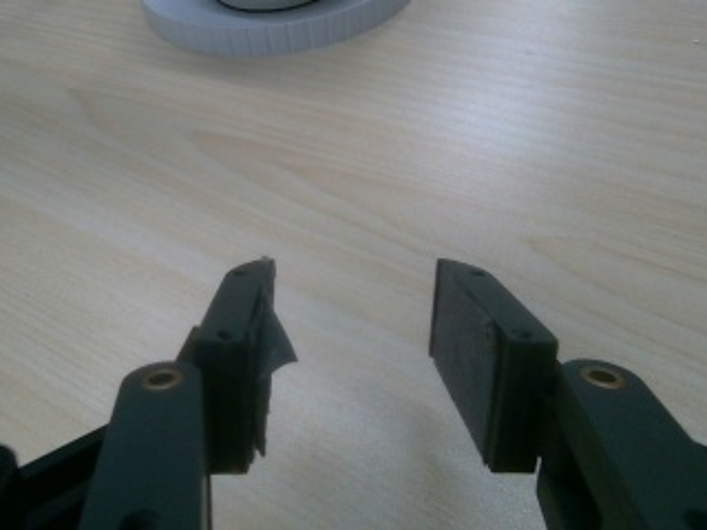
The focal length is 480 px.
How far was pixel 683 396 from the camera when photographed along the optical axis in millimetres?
139

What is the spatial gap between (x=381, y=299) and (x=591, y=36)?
0.588 ft

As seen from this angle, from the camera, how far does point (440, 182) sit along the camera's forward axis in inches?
7.44

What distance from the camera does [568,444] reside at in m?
0.068

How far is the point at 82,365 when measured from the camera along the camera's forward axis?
14.5 centimetres

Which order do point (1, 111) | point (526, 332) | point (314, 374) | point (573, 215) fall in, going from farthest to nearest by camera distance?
point (1, 111), point (573, 215), point (314, 374), point (526, 332)

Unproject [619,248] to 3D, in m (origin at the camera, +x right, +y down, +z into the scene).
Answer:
(0.088, -0.006, 0.168)

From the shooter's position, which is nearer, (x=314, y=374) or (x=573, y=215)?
(x=314, y=374)

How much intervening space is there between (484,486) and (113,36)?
0.279 m

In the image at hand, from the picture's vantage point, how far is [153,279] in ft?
0.541

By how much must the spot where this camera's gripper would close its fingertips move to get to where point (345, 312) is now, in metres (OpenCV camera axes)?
(-0.001, 0.007, 0.043)

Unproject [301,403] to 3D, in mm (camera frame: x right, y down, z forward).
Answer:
(-15, 40, 139)

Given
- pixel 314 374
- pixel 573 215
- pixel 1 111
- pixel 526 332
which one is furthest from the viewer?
pixel 1 111

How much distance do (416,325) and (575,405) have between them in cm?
8.8

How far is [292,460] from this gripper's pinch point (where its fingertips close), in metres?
0.050

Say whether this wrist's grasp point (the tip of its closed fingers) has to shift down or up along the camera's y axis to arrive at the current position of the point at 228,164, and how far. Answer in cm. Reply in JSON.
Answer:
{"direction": "up", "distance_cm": 5.1}

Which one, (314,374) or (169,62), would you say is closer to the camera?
(314,374)

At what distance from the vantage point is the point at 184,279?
0.541 feet

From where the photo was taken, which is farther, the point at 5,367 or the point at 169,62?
the point at 169,62

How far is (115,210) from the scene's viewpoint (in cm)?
18.4

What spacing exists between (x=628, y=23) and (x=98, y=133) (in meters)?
0.258

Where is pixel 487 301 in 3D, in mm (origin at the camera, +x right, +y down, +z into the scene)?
(23, 6, 84)

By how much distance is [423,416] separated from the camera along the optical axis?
0.444ft

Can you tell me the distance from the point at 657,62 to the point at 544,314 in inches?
5.80

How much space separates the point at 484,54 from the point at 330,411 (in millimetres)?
187

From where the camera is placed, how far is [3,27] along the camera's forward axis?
0.270 meters

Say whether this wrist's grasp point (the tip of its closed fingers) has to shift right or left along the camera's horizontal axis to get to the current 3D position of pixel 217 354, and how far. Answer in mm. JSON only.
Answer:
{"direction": "left", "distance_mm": 19}
